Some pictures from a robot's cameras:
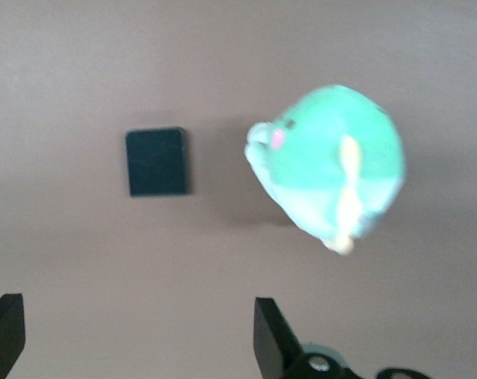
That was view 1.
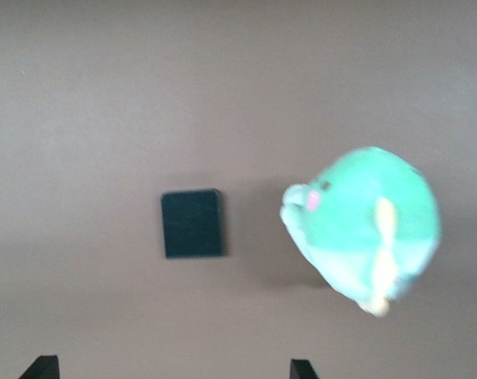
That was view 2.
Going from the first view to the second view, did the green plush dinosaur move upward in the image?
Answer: No
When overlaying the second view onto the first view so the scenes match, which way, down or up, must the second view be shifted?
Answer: Up
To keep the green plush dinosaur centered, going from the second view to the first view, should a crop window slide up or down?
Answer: Up
